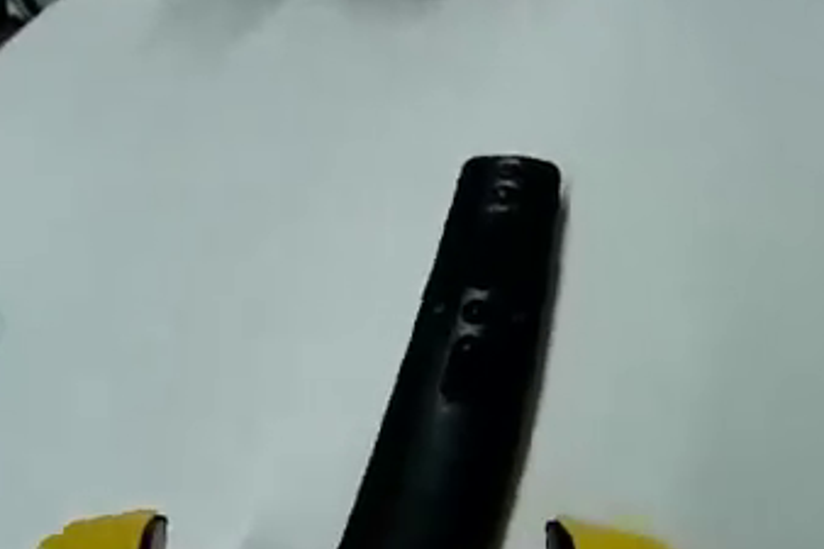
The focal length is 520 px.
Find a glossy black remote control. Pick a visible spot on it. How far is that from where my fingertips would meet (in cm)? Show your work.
Where the fingertips would meet: pixel (352, 460), depth ≈ 12.4 cm
Glossy black remote control: pixel (454, 389), depth ≈ 14.5 cm
Ahead = object depth - fingertip depth = 14.5 - 12.4 = 2.1 cm
Right of the fingertips ≈ 2.9 cm
Down from the fingertips ≈ -1.4 cm
Straight-line distance = sqrt(ahead^2 + right^2 + down^2) = sqrt(2.1^2 + 2.9^2 + (-1.4)^2) = 3.8 cm
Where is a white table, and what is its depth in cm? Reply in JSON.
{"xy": [776, 247], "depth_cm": 14.8}
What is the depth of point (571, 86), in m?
0.222
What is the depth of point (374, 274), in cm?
19.0
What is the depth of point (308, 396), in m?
0.169
